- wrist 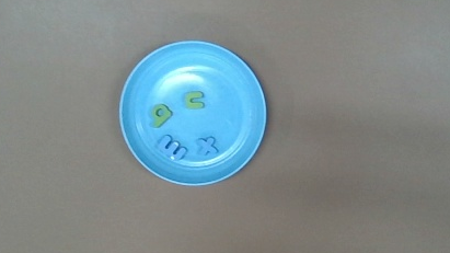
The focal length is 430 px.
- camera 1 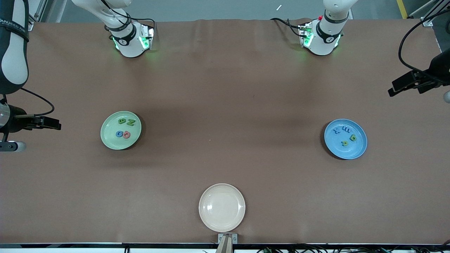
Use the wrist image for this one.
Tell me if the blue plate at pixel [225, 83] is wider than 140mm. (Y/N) Y
